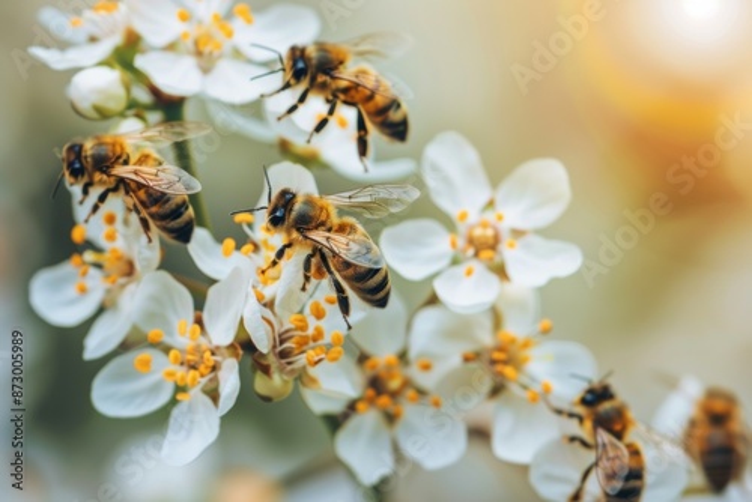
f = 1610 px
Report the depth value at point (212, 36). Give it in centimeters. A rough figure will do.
15 centimeters
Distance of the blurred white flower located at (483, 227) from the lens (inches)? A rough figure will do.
6 inches
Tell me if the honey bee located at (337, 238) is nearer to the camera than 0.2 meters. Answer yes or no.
yes
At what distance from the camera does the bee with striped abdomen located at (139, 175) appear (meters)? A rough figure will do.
0.14 meters
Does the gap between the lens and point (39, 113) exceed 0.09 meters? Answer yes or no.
yes
